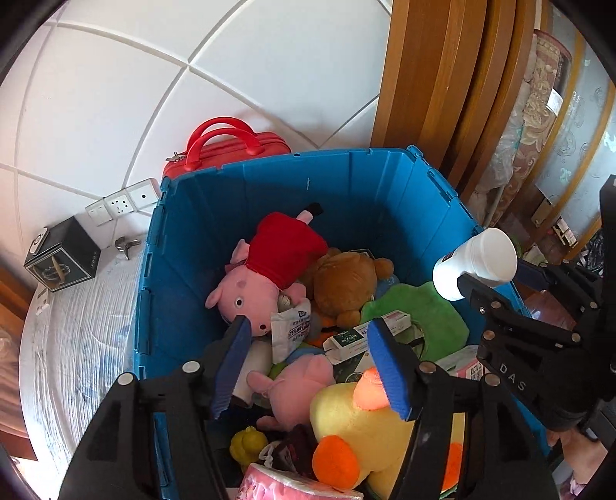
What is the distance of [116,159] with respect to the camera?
402 mm

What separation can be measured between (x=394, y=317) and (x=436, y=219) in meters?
0.163

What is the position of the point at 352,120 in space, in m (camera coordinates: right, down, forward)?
(0.126, -0.378, 0.555)

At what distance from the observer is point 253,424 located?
11.22 inches

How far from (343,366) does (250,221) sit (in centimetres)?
27.1

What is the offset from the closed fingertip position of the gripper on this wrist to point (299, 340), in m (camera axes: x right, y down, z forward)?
(-0.009, 0.083, 0.202)

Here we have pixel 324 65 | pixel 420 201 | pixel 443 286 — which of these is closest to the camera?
pixel 443 286

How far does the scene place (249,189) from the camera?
0.343 meters

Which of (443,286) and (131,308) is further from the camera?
(131,308)

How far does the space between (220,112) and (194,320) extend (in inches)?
17.55

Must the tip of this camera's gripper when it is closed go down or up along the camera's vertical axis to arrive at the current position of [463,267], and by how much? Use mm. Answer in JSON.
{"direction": "up", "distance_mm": 29}

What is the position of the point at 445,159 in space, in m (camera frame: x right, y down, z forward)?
(0.428, -0.309, 0.590)

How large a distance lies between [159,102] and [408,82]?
545 millimetres

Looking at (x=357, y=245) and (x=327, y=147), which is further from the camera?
(x=327, y=147)

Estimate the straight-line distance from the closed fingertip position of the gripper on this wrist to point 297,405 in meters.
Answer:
0.129

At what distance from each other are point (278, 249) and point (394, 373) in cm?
27.3

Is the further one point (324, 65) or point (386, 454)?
point (324, 65)

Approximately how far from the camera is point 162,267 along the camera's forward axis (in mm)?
221

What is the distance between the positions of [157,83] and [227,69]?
0.155 meters

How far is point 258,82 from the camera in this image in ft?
1.325

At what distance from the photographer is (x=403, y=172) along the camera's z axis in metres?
0.357

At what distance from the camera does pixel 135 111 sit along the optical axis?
341mm

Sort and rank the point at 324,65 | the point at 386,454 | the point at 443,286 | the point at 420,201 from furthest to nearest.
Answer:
1. the point at 324,65
2. the point at 420,201
3. the point at 443,286
4. the point at 386,454

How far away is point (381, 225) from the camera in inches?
17.99

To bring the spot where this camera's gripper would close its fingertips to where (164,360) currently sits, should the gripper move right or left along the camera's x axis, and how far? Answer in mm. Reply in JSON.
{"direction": "left", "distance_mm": 129}

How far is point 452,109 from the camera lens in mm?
410

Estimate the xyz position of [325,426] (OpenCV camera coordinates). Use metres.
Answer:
(0.016, 0.133, 0.155)
